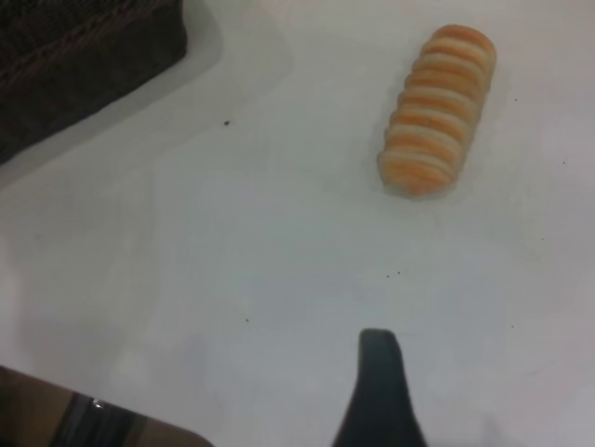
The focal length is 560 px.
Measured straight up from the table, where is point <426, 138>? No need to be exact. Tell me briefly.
Measured up from the table, point <426, 138> is at 0.04 meters.
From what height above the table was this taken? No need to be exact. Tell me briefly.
The camera is 0.42 meters above the table.
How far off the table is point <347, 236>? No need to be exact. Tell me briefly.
Relative to the table, the height of point <347, 236> is 0.00 meters.
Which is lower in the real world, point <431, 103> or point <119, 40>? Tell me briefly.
Of point <431, 103> and point <119, 40>, point <431, 103> is lower.
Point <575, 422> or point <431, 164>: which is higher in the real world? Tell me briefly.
The one that's higher is point <431, 164>.
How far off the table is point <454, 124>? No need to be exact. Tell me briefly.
Relative to the table, the height of point <454, 124> is 0.04 meters.
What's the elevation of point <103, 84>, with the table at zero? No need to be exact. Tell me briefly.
Point <103, 84> is 0.03 meters above the table.
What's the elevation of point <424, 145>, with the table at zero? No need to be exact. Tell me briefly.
Relative to the table, the height of point <424, 145> is 0.04 meters.
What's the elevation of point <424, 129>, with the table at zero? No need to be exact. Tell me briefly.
Measured up from the table, point <424, 129> is at 0.04 meters.
